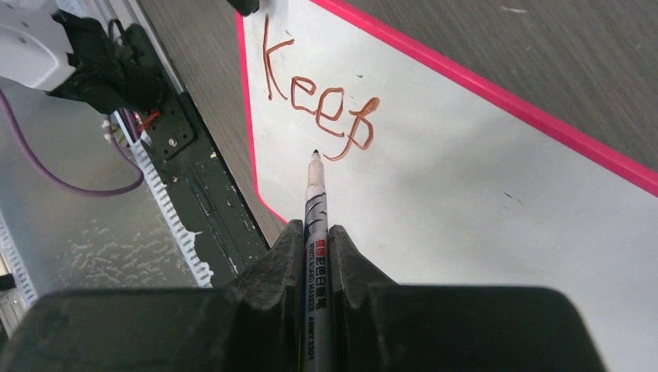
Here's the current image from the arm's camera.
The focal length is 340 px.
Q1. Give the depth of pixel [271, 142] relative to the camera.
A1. 11.6 in

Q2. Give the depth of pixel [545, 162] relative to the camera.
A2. 5.9 in

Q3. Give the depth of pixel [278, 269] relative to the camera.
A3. 3.6 in

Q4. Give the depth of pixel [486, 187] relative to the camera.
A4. 7.1 in

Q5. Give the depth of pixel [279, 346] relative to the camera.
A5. 2.5 in

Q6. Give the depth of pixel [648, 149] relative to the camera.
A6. 12.1 in

